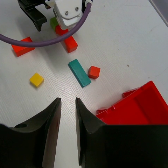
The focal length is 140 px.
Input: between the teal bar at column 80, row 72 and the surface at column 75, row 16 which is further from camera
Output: teal bar at column 80, row 72
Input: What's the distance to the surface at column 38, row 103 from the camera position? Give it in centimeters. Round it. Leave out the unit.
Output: 33
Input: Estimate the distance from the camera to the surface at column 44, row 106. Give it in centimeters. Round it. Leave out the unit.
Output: 33
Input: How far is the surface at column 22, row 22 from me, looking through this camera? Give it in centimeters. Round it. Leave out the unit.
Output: 36
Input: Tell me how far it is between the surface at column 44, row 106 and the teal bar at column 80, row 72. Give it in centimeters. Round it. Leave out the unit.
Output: 12
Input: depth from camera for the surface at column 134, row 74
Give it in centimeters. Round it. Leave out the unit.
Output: 41
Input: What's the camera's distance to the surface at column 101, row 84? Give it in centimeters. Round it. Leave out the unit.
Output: 38
